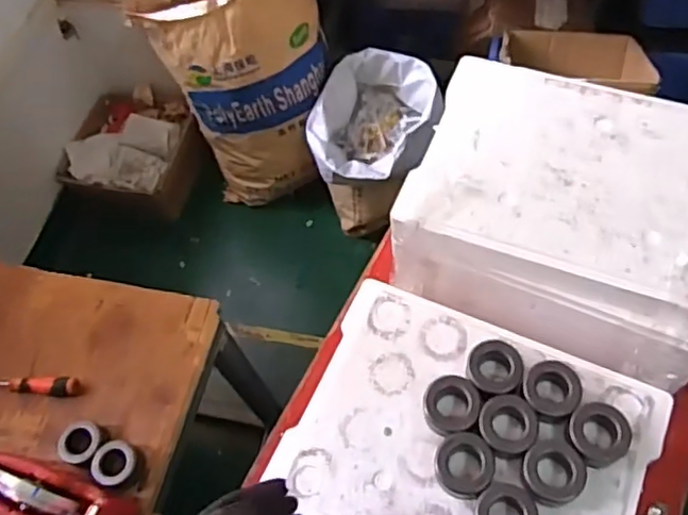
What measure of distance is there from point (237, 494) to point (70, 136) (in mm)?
1513

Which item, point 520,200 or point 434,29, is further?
point 434,29

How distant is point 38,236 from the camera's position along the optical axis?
178.7 cm

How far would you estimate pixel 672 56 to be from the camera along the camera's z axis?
1.511 metres

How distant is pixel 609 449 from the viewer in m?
0.649

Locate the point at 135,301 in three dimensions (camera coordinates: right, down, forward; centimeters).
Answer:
(-33.7, 7.1, 104.7)

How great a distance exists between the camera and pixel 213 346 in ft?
3.276

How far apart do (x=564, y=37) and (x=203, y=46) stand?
0.878 m

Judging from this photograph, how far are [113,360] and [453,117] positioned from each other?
63.2 cm

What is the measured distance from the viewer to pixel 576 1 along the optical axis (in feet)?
6.056

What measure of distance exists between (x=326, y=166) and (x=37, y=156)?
807 mm

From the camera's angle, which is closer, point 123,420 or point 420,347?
point 420,347

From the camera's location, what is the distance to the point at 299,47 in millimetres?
1502

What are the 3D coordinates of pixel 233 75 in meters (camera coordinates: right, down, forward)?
(-0.255, -0.423, 1.472)

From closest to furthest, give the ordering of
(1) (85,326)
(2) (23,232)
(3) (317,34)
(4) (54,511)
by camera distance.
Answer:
(4) (54,511), (1) (85,326), (3) (317,34), (2) (23,232)

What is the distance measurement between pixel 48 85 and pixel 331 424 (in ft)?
4.698

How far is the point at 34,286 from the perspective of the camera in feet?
3.472

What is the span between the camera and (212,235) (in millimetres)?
1825

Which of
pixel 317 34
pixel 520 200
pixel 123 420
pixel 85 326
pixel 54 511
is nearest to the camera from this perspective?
pixel 520 200

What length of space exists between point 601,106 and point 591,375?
13.09 inches

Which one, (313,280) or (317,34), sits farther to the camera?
(313,280)

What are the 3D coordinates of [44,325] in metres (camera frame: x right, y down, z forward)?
(-0.483, 0.108, 1.050)

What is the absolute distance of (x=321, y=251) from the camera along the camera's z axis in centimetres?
178.8
